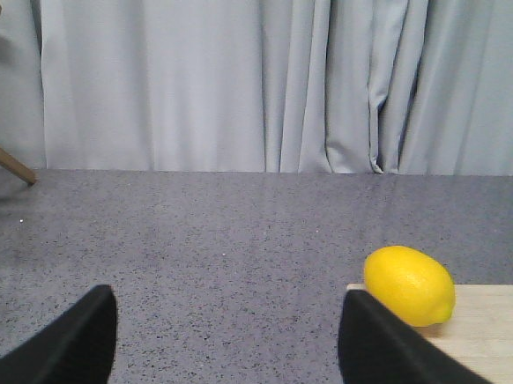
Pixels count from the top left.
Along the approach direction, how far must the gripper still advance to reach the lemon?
23.2 centimeters

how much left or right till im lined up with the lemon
15.8 centimeters right

